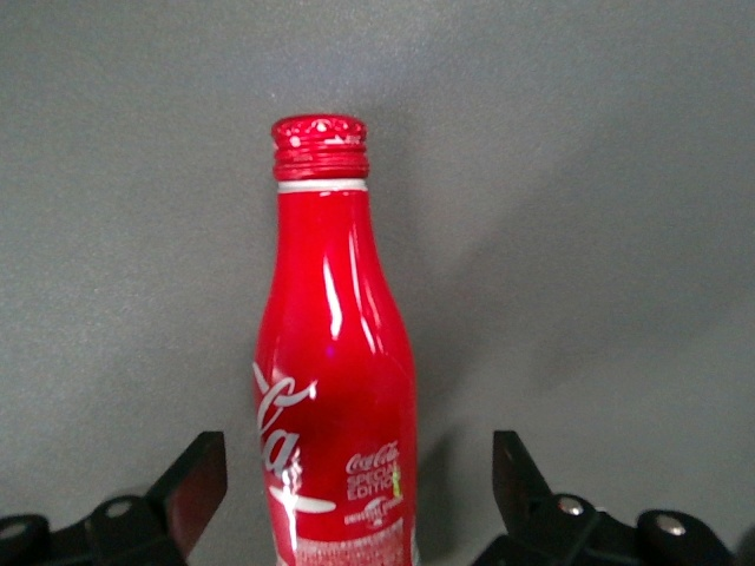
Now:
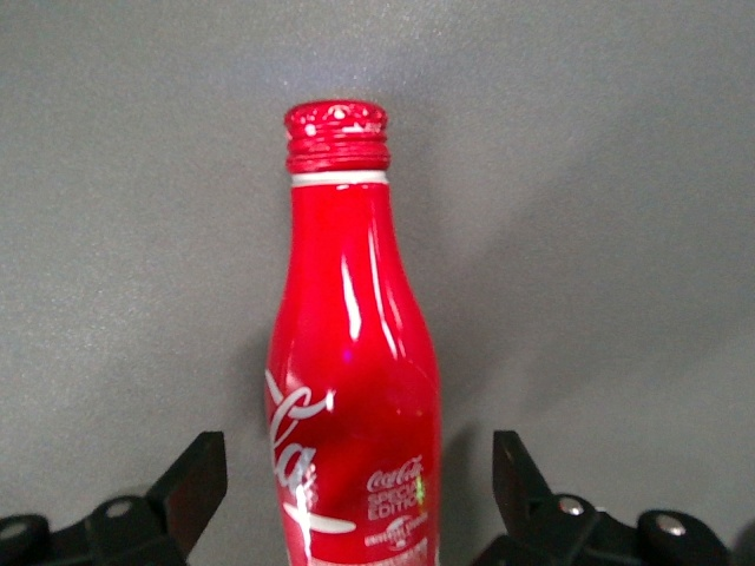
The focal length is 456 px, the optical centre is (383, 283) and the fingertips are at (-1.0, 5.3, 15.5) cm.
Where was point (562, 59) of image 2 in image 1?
[530, 76]
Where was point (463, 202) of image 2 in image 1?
[439, 207]
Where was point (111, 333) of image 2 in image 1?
[106, 329]
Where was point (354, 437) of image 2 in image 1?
[334, 423]
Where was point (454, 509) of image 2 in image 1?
[437, 505]
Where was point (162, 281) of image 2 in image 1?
[155, 280]
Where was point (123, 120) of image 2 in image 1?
[119, 129]
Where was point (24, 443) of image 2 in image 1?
[21, 434]
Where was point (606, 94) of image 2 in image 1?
[572, 108]
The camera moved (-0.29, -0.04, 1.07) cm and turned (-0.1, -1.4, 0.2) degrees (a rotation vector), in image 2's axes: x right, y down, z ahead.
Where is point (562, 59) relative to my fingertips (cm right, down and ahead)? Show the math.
Match in image 1: (530, 76)
Lens distortion: small
Without the rotation = (530, 76) rotated by (0.1, 1.4, -0.2) degrees = (542, 73)
Shift in x = 542 - 562 = -20 px
Pixels from centre = 542 - 383 = 159 px
Depth = (focal length × move right - pixels from centre × move ahead) / shift = (456 × (-0.29) - 159 × 1.07) / (-20) = (-132.24 - 170.13) / (-20) = -302.37 / (-20) = 15.1 cm
Right of the camera = (x - centre x) × depth / focal length = (562 - 383) × 15.1 / 456 = 5.9 cm
Down from the camera = (y - centre y) × depth / focal length = (59 - 283) × 15.1 / 456 = -7.4 cm
Offset = (right, down, depth) - fingertips = (5.9, -7.4, 15.1) - (-1.0, 5.3, 15.5) = (6.9, -12.7, -0.4) cm
Would closing now pinch that exact spot? no
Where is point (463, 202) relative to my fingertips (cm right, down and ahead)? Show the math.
Match in image 1: (439, 207)
Lens distortion: small
Without the rotation = (439, 207) rotated by (0.1, 1.4, -0.2) degrees = (450, 206)
Shift in x = 450 - 463 = -13 px
Pixels from centre = 450 - 383 = 67 px
Depth = (focal length × move right - pixels from centre × move ahead) / shift = (456 × (-0.29) - 67 × 1.07) / (-13) = (-132.24 - 71.69) / (-13) = -203.93 / (-13) = 15.7 cm
Right of the camera = (x - centre x) × depth / focal length = (463 - 383) × 15.7 / 456 = 2.8 cm
Down from the camera = (y - centre y) × depth / focal length = (202 - 283) × 15.7 / 456 = -2.8 cm
Offset = (right, down, depth) - fingertips = (2.8, -2.8, 15.7) - (-1.0, 5.3, 15.5) = (3.8, -8.1, 0.2) cm
Would closing now pinch that exact spot? no
